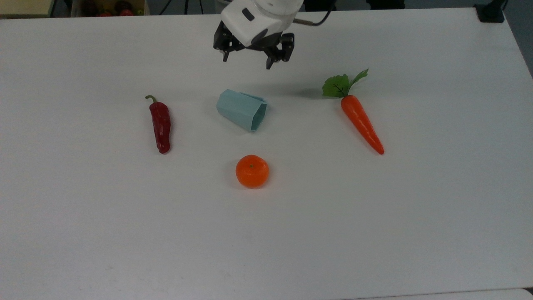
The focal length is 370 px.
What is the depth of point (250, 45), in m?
0.693
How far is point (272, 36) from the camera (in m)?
0.635
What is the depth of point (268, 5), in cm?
55.7
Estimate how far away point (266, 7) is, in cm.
56.0
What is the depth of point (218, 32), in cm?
69.7
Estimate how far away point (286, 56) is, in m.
0.735
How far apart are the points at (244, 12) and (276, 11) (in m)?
0.050
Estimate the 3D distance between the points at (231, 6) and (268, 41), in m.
0.102
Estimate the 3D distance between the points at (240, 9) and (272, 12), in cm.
5.1
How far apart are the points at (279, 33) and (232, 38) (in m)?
0.117
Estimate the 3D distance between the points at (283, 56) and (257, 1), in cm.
18.4
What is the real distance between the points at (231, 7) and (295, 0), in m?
0.100
